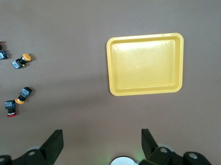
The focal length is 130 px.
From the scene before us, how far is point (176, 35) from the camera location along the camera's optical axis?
0.563m

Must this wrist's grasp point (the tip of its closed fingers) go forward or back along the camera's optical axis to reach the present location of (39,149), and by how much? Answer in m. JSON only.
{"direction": "back", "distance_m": 0.048}

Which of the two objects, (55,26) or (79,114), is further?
(79,114)

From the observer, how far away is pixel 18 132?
700 millimetres

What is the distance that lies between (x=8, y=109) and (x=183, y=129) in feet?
2.891

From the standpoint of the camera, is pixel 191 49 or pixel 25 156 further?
pixel 191 49

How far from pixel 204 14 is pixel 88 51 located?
527 millimetres

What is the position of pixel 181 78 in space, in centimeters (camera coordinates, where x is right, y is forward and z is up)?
(31.8, 60.2, 2.1)

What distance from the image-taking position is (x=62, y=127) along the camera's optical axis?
0.690 m

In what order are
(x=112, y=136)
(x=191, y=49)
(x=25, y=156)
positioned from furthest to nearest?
(x=112, y=136)
(x=191, y=49)
(x=25, y=156)

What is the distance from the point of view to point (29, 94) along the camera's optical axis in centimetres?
65.7

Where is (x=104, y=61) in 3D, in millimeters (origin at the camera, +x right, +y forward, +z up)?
(-30, 617, 102)

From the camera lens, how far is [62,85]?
64.4 cm

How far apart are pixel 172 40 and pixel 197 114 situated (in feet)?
1.288

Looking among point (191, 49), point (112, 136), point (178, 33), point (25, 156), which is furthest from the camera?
point (112, 136)

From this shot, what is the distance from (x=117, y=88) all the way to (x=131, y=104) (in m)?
0.103

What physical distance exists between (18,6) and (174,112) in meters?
0.872

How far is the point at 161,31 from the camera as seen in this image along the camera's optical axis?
1.922 ft

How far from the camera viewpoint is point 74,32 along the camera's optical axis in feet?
1.948

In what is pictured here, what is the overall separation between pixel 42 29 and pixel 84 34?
0.630 feet

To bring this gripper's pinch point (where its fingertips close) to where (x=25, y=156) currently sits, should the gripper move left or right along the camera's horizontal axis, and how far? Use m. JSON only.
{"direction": "left", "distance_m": 0.054}

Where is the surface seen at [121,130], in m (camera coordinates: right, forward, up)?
(0.054, 0.688, -0.247)

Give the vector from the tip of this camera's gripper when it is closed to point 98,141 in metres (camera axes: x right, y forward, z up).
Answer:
(-0.058, 0.539, -0.248)

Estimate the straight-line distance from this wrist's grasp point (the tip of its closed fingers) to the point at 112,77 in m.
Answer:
0.467

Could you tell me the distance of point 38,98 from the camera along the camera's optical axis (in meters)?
0.660

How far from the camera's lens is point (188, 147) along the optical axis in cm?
70.2

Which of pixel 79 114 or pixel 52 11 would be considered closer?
pixel 52 11
